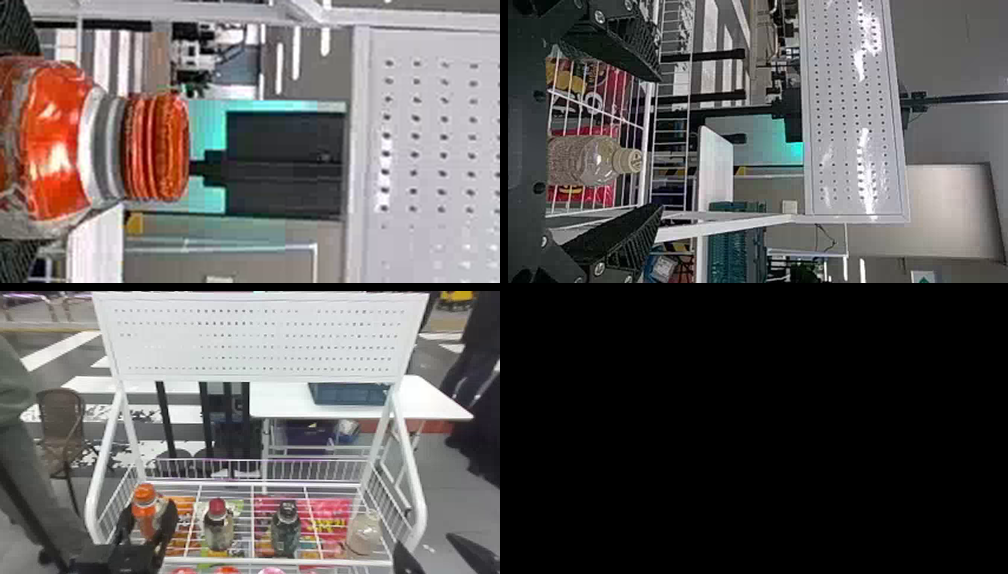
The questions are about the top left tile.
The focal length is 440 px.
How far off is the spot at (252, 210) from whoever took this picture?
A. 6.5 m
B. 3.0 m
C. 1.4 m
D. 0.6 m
C

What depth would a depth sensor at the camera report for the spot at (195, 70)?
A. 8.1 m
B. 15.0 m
A

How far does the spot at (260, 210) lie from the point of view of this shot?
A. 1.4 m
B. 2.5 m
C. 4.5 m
A

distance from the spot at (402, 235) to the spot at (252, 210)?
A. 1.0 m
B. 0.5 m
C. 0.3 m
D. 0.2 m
A

